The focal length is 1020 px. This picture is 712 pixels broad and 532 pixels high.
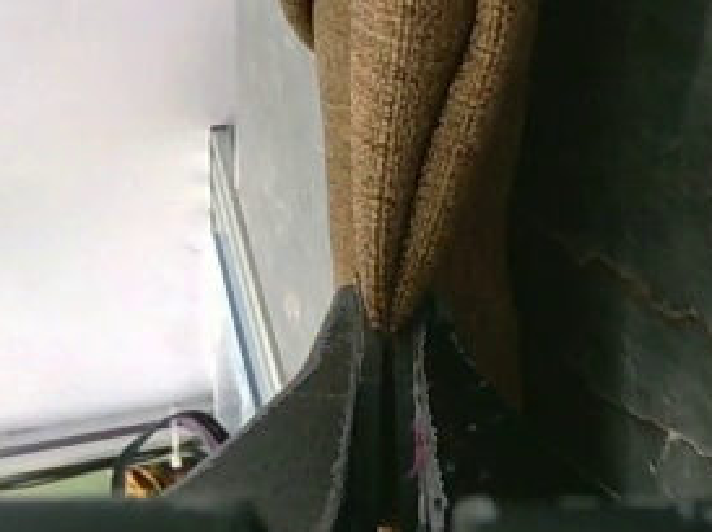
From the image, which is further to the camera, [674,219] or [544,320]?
[544,320]

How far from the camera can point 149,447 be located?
840mm

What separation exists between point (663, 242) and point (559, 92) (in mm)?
36

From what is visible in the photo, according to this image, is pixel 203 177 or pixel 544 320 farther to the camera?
pixel 203 177

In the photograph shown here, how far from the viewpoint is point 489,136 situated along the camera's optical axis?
12.6cm

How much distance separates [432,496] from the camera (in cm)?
8.0

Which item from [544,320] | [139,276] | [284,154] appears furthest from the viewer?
[139,276]

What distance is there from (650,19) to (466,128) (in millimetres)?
36

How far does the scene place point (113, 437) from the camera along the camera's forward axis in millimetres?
835

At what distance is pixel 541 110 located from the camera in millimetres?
174

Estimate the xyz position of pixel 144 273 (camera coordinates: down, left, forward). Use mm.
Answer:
(4, 150, 737)

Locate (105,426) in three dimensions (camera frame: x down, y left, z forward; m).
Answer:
(0.128, 0.200, 0.843)

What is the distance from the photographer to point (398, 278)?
0.13 m

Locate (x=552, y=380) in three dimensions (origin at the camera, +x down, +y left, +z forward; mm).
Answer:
(21, -36, 188)

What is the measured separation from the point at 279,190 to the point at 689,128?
321mm

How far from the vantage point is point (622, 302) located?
158 mm

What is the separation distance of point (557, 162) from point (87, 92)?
48.8 cm

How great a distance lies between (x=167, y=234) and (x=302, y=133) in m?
0.36

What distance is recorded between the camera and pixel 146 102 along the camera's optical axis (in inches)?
24.67

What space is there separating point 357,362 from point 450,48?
39 mm

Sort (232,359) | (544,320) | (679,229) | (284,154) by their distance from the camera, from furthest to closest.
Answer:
1. (232,359)
2. (284,154)
3. (544,320)
4. (679,229)

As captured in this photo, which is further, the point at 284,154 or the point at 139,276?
the point at 139,276

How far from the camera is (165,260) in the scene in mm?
734
